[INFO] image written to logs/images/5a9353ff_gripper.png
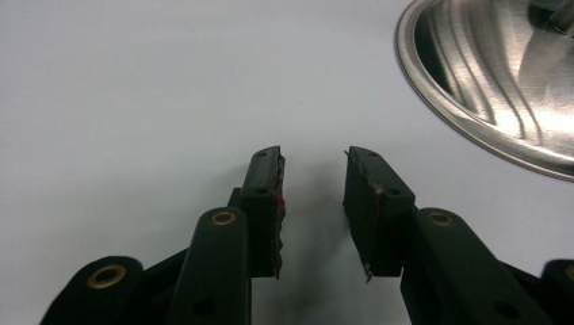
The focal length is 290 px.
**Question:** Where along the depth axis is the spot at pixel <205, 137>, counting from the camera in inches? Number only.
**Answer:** 5.0

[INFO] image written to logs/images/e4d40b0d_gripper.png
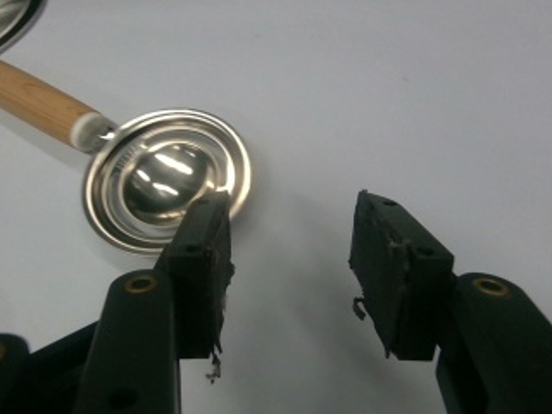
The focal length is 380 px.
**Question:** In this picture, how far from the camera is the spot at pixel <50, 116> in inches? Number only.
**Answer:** 6.6

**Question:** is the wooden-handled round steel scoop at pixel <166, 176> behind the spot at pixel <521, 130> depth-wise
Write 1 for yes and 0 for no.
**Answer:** 0

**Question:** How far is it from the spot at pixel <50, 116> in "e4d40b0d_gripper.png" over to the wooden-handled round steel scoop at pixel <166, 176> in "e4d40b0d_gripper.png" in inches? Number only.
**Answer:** 2.6

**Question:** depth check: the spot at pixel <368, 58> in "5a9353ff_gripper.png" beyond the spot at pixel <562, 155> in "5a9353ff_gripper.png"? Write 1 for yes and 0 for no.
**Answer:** 1

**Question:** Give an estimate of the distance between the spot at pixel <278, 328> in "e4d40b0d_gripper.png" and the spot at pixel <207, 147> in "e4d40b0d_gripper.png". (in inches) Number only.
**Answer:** 3.3

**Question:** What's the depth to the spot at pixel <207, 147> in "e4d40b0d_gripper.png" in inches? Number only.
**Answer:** 6.6

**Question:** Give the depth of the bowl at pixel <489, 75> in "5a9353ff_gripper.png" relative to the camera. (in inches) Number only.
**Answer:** 5.6

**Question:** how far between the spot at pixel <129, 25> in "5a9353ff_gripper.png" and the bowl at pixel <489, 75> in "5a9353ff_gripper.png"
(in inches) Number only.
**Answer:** 7.6

